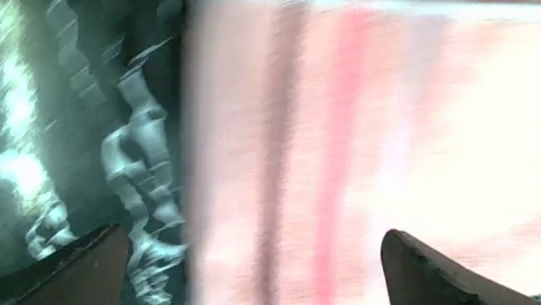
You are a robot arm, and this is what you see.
What's the horizontal offset of the towel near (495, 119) from the tool tip in this view?

It comes to 0.116 metres to the right.

Determine the axial distance between the fingertips and the towel.

The towel is 0.104 metres ahead.

